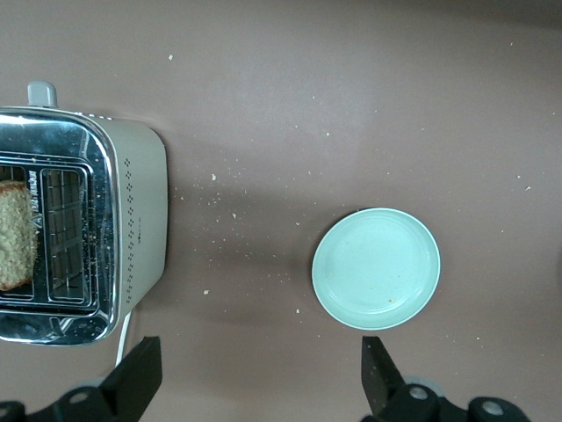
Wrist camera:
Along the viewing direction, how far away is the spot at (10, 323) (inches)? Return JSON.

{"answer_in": 13.9}

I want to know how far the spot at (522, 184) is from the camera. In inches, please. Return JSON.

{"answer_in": 20.6}

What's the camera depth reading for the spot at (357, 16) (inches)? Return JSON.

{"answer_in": 18.5}

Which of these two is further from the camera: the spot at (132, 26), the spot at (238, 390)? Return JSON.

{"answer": "spot at (238, 390)"}

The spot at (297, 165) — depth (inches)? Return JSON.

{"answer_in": 20.1}

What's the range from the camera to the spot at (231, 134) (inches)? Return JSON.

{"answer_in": 19.7}

